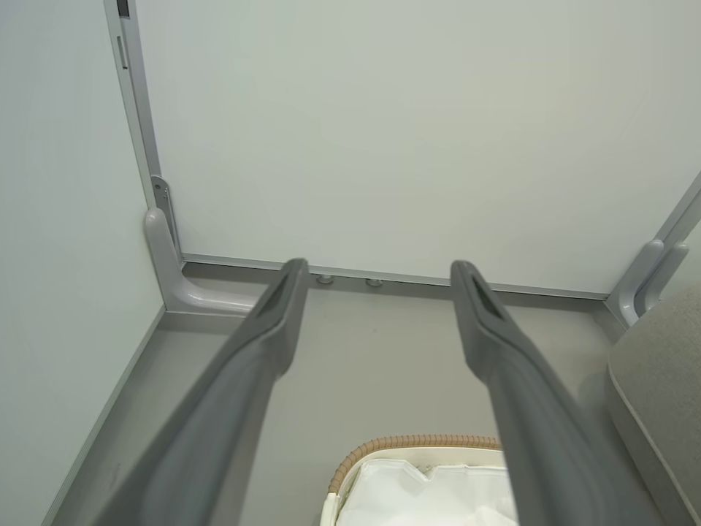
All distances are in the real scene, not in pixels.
(1) Find the distance between the spot at pixel [478, 85] and the spot at pixel [632, 354]. A rough figure will do. Don't use digits.
Solution: Forty-six centimetres
(2) Distance from the spot at pixel [426, 137] to the spot at pixel [190, 39]? A rough figure will do. Don't use digits.
Solution: Thirty-six centimetres
(3) depth of the spot at pixel [190, 39]
A rough figure will do. Don't use digits.
Solution: Forty-six centimetres
